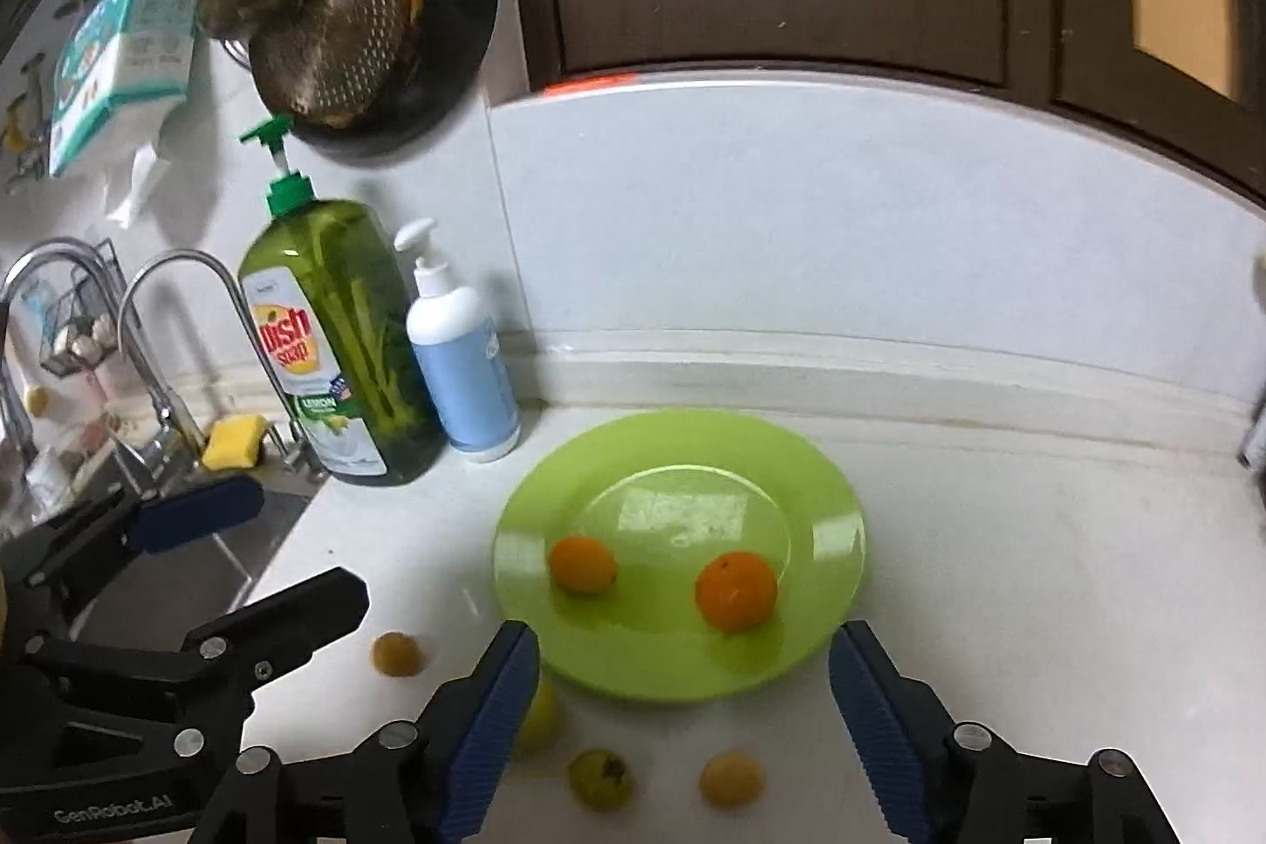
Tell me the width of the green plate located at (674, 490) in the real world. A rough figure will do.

~22 centimetres

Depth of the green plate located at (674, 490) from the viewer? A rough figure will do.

~36 centimetres

